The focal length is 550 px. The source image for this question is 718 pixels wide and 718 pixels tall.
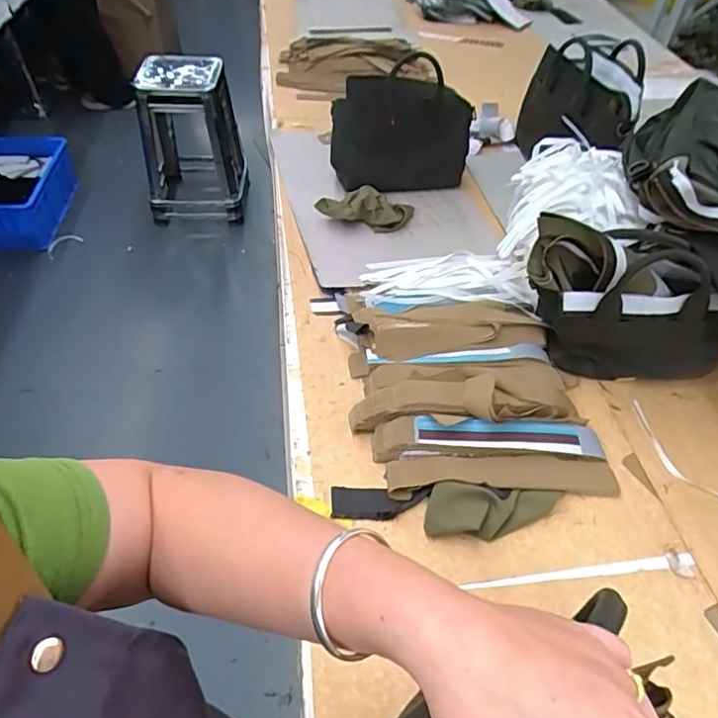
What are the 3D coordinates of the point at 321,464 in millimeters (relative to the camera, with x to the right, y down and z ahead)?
(-46, 132, 690)

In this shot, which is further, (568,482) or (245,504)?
(568,482)

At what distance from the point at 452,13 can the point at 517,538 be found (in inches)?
63.25

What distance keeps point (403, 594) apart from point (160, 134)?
7.736 feet

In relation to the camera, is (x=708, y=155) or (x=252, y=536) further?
(x=708, y=155)

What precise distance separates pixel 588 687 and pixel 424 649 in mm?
64

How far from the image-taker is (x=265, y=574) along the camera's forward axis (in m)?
0.265

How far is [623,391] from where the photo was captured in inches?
30.93

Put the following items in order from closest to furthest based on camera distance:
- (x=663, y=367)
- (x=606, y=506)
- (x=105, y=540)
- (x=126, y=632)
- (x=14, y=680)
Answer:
(x=14, y=680), (x=126, y=632), (x=105, y=540), (x=606, y=506), (x=663, y=367)

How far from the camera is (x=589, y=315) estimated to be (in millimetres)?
727

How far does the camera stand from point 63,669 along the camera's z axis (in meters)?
0.218

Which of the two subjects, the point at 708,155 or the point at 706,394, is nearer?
the point at 708,155

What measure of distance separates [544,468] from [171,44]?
92.30 inches

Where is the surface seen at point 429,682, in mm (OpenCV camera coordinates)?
(28, 127, 215)

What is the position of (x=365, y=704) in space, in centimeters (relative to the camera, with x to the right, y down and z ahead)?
(0.6, 32.5, 51.6)

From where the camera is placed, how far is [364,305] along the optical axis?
2.796ft

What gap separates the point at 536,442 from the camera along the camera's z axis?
69.5 centimetres

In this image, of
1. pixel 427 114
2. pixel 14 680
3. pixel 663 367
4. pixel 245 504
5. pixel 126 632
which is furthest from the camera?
pixel 427 114

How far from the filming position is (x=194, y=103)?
5.968ft

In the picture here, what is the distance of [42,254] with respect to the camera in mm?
2080

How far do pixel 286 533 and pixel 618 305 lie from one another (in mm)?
592

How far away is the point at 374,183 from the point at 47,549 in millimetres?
946

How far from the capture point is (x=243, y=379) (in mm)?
1838
